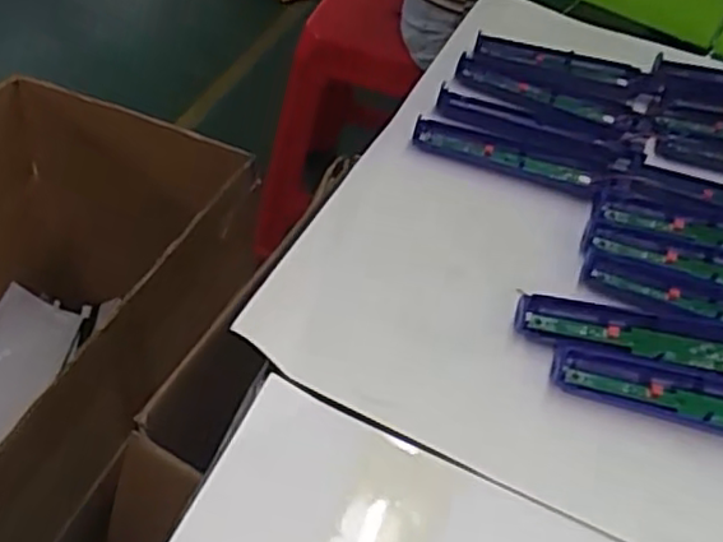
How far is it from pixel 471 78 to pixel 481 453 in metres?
0.38

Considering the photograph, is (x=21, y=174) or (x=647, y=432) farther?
(x=21, y=174)

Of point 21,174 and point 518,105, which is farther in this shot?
point 21,174

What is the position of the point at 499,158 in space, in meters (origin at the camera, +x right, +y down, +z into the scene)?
(0.110, -0.092, 0.656)

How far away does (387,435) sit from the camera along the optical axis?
1.527ft

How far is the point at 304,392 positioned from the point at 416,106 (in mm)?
311

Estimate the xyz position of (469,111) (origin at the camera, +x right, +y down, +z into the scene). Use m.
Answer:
(0.092, -0.138, 0.693)

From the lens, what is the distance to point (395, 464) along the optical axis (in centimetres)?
46.5

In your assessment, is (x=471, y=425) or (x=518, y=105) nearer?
(x=471, y=425)

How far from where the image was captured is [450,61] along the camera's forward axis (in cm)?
71.3

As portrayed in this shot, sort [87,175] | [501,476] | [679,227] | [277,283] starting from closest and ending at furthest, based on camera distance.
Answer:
[501,476] → [277,283] → [679,227] → [87,175]

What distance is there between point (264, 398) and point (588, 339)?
8.46 inches

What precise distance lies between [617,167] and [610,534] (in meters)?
0.32

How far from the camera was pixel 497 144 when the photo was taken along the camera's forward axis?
2.185 ft

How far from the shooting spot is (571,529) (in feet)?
1.47

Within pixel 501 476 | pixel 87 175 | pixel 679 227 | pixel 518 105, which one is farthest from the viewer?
pixel 87 175

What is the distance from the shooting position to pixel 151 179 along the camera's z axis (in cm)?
112.1

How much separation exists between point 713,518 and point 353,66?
1.03 m

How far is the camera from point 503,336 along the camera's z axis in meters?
0.53

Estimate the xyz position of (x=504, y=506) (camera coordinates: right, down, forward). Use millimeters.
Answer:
(77, 130, 455)

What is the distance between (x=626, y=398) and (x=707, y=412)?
0.05m

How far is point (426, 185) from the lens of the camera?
63.6 centimetres

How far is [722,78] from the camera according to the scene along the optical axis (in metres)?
0.80
